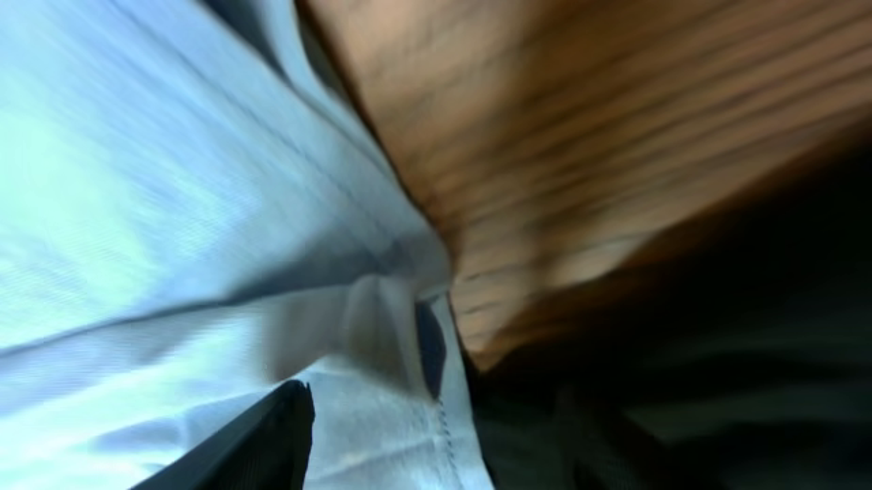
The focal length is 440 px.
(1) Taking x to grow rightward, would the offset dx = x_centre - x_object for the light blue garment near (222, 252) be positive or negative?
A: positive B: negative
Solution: A
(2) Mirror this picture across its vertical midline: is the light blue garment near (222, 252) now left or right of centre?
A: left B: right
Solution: B
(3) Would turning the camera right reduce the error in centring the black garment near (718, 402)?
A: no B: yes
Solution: B
